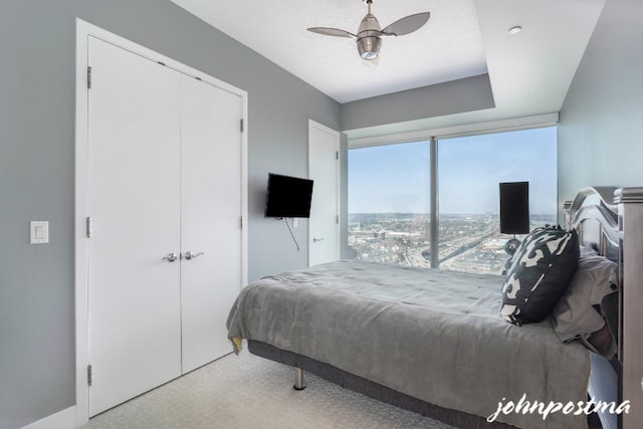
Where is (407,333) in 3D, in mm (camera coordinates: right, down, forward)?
(431, 595, 1619)

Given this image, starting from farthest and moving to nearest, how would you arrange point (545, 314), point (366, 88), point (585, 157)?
1. point (366, 88)
2. point (585, 157)
3. point (545, 314)

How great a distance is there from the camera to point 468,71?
3.63 m

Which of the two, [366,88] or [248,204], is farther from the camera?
[366,88]

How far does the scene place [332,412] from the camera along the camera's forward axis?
2.03m

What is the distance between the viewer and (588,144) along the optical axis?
7.72 ft

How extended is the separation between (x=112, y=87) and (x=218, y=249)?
4.77 ft

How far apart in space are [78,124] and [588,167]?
347 centimetres

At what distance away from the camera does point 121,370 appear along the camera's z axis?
216 cm

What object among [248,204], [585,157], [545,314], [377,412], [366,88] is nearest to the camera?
[545,314]

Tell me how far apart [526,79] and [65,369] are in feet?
13.4

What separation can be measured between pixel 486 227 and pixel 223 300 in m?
3.38

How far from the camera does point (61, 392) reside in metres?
1.88

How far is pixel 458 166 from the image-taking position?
14.4 feet

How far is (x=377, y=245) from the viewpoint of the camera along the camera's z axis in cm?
502

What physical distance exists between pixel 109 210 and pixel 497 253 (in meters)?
4.26

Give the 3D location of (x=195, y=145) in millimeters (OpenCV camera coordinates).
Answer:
(-1044, -574, 2672)

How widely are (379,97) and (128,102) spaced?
3139 millimetres

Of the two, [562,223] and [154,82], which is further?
[562,223]

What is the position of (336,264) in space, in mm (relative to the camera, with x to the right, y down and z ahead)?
(143, 494, 3174)

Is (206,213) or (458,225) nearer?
(206,213)

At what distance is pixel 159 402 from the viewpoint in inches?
85.6

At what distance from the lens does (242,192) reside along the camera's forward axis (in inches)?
122
